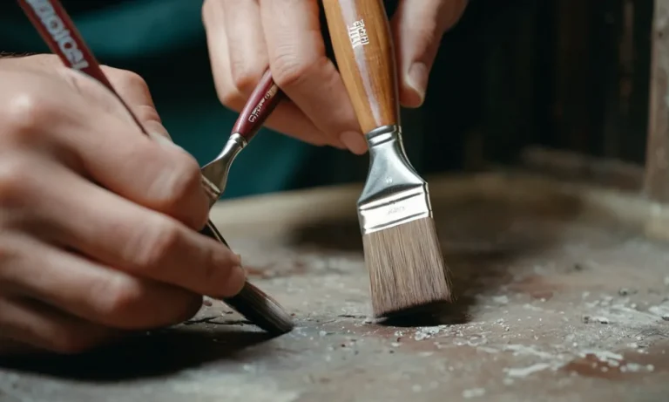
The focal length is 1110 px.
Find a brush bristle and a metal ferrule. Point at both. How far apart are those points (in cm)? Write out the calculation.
Brush bristle: pixel (406, 269), depth ~ 40.7 cm
Metal ferrule: pixel (390, 184), depth ~ 42.0 cm
Offset in the image plane ~ 3.1 cm
Depth offset = 42.0 - 40.7 = 1.3 cm
Distance = sqrt(offset in the image plane**2 + depth offset**2) = sqrt(3.1**2 + 1.3**2) = 3.4 cm
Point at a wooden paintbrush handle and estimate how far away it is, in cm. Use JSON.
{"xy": [258, 107], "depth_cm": 45.4}
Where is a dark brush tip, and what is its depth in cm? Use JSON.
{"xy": [261, 310], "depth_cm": 38.9}
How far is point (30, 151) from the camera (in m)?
0.342
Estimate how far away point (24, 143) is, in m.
0.341
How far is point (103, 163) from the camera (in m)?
0.345
